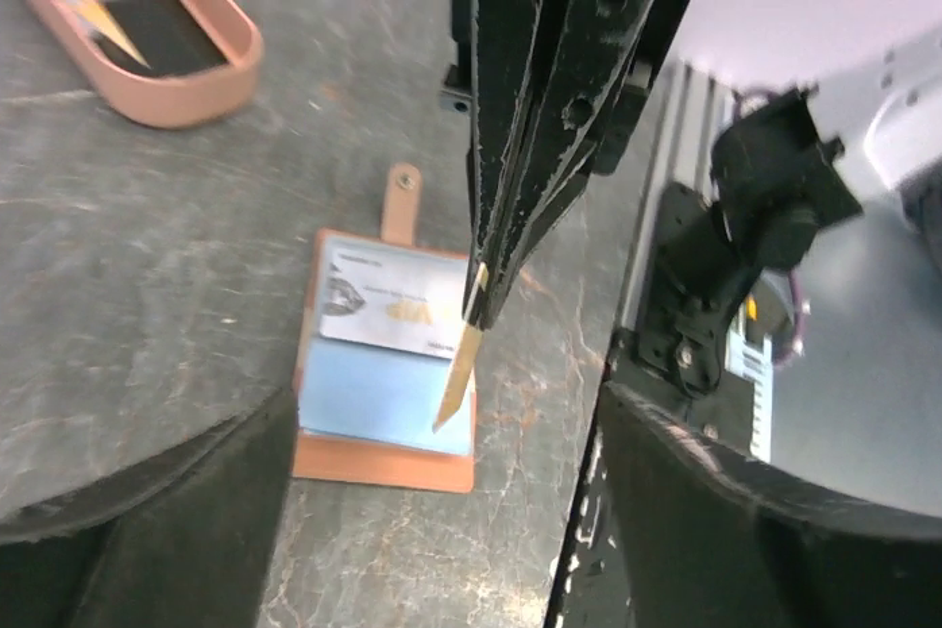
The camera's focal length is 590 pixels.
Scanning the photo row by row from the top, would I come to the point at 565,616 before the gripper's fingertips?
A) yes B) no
B) no

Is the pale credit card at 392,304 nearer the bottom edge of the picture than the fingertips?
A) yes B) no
B) no

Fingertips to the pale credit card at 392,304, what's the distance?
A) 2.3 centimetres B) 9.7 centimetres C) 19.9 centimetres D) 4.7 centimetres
C) 19.9 centimetres

